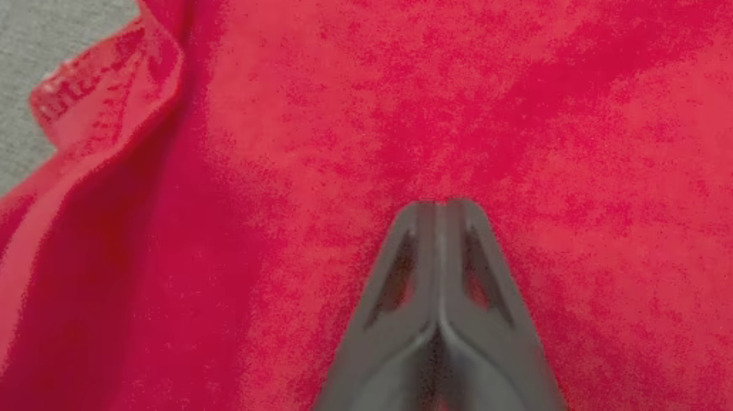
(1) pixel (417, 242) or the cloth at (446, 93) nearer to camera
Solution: pixel (417, 242)
